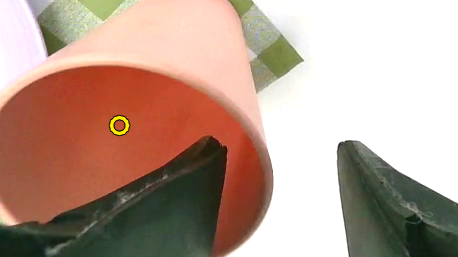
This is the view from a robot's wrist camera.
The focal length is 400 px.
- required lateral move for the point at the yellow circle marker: left
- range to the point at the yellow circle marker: 18.0 cm
